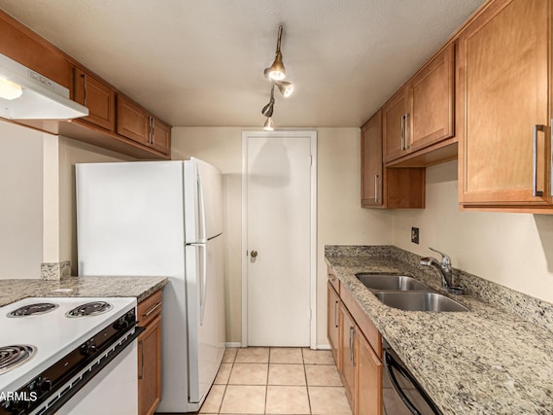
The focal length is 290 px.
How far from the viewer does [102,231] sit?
204 centimetres

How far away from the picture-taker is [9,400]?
2.85 feet

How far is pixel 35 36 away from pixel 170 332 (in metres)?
1.83

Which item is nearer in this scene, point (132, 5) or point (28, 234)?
point (132, 5)

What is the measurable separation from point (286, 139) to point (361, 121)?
0.75 meters

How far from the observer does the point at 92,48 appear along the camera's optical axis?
150cm

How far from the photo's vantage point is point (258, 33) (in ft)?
4.45

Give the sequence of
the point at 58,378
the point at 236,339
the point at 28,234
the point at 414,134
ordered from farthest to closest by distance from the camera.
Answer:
the point at 236,339 > the point at 28,234 > the point at 414,134 > the point at 58,378

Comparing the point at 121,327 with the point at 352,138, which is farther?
the point at 352,138

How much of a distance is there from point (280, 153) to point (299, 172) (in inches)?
11.1

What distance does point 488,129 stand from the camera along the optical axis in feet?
3.69

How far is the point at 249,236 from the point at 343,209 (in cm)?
101

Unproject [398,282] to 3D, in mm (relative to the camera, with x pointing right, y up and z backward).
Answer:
(941, -574, -2243)

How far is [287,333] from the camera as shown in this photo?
3040 millimetres

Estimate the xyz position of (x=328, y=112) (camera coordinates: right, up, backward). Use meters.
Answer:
(0.44, 0.81, -2.50)

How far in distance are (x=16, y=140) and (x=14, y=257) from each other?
1017 millimetres

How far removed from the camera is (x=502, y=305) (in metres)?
1.44

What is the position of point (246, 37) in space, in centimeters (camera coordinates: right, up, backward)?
(-14, 80, -139)

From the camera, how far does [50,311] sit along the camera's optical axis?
4.83 ft

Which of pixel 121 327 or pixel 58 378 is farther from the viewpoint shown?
pixel 121 327

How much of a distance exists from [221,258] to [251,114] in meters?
1.33

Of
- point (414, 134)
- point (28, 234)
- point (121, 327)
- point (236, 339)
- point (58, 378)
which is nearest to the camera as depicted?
point (58, 378)

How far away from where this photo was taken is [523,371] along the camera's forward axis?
0.87m
